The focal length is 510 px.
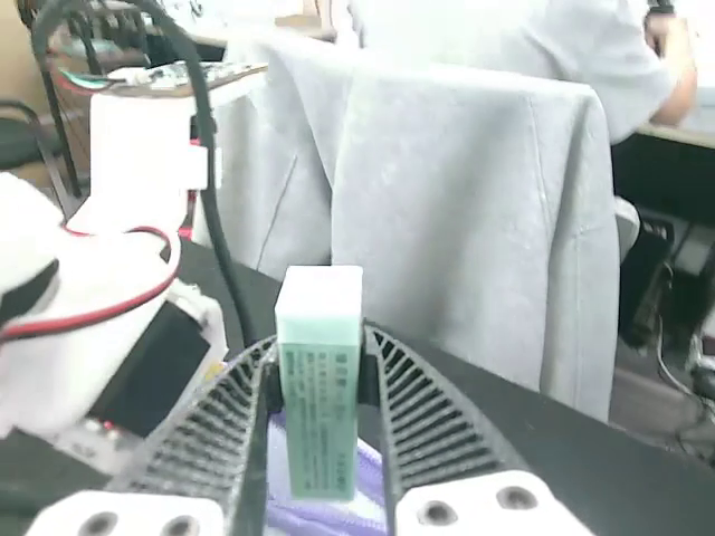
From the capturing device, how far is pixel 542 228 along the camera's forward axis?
1.687ft

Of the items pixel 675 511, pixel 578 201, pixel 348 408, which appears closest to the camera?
pixel 348 408

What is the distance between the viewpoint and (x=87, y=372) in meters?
0.109

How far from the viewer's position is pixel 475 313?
1.878 feet

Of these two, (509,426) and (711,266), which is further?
(711,266)

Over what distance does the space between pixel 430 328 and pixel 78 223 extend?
51.5 cm

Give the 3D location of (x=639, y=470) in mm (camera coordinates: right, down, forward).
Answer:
(225, 162, 395)

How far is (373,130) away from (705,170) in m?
1.231

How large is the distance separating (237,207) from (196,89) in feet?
1.927

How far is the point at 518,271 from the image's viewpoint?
53.7 centimetres

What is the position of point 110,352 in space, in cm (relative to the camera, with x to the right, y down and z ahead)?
(-5.3, 2.0, 11.2)

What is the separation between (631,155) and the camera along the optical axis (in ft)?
4.714

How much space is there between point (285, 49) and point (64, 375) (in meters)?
0.553

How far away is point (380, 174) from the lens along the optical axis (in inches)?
22.33

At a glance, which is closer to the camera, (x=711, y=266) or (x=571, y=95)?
(x=571, y=95)

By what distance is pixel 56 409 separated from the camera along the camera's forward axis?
107 mm

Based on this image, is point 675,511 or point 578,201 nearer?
point 675,511

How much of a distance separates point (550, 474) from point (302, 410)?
334 millimetres

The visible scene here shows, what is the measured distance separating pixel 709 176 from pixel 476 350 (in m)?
1.184

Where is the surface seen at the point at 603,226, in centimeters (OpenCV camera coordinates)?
(25.7, -3.8, 51.7)

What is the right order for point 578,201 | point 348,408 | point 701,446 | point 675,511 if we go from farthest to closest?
point 701,446, point 578,201, point 675,511, point 348,408

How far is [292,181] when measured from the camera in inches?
25.81

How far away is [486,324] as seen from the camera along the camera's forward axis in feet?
1.855
